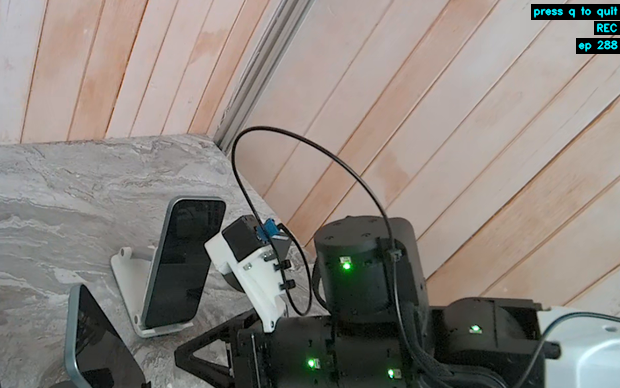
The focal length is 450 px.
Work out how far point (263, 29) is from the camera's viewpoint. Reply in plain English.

Relative to the camera, point (263, 29) sits at a depth of 82.0 cm.

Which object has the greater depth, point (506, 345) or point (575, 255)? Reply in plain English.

When point (506, 345) and point (575, 255) are compared by camera distance, the farther is point (575, 255).

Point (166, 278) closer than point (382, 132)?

Yes.

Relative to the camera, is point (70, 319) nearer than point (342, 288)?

Yes.

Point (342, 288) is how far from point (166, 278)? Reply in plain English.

The estimated distance from point (342, 288) to point (166, 278) is 21.1 cm.

